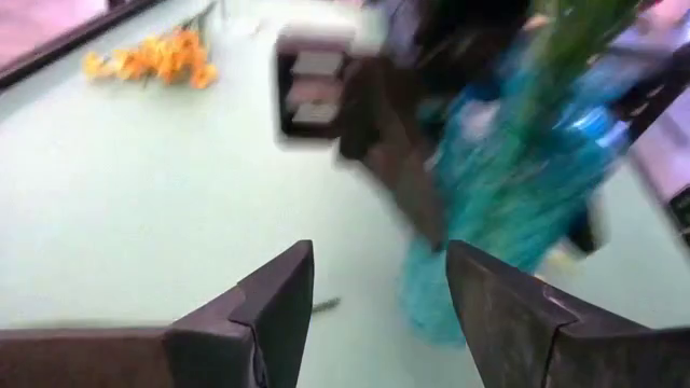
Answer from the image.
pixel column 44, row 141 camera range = 33.0 centimetres
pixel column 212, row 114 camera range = 39.6 centimetres
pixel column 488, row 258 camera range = 9.0 centimetres
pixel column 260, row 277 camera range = 7.8 centimetres
